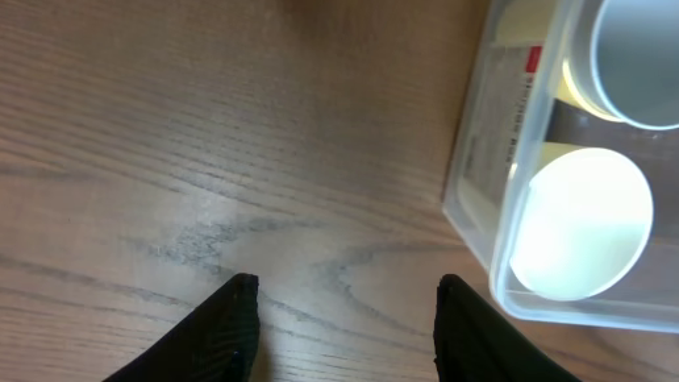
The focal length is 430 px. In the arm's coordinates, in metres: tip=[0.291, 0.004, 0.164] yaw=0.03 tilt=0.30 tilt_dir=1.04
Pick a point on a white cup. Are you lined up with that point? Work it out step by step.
White cup: pixel (587, 218)
Where the gripper would land: (292, 146)
Error right in the image ≈ 0.137 m
Error up in the image ≈ -0.021 m
Image right, in the arm's axes = (cos(yaw), sin(yaw)) = (cos(0.03), sin(0.03)) = (1.000, 0.030)
Image up, in the arm's axes = (-sin(yaw), cos(yaw)) = (-0.030, 1.000)
Move = error right * image right + error up * image up = 0.137 * (1.000, 0.030) + (-0.021) * (-0.030, 1.000) = (0.138, -0.017) m
New position = tip + move = (0.291, 0.004) + (0.138, -0.017) = (0.429, -0.013) m
Length of the move = sqrt(0.138^2 + (-0.017)^2) = 0.139 m
Lined up (within 0.02 m)? 0.139 >= 0.02, so no
